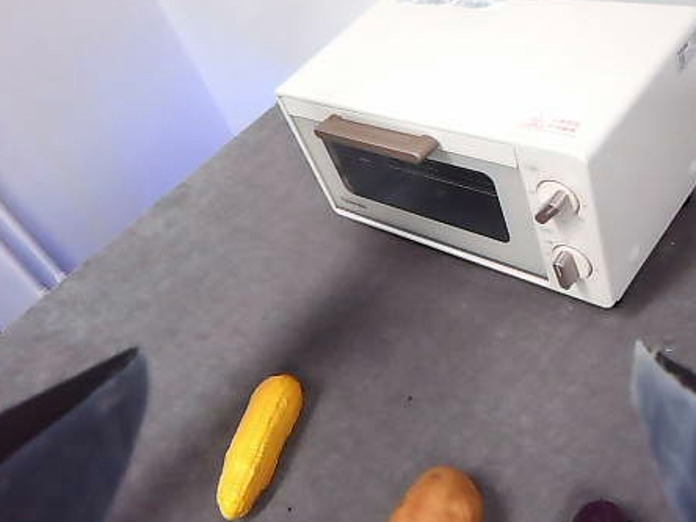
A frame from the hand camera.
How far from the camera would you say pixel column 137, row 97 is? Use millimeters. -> ~1636 millimeters
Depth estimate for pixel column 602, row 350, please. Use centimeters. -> ~61.5 centimeters
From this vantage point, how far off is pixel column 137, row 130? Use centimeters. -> ~166.4 centimeters
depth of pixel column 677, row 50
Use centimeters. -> ~55.8 centimeters
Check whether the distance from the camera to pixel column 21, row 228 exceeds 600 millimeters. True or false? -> true
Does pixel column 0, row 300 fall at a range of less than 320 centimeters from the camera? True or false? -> true
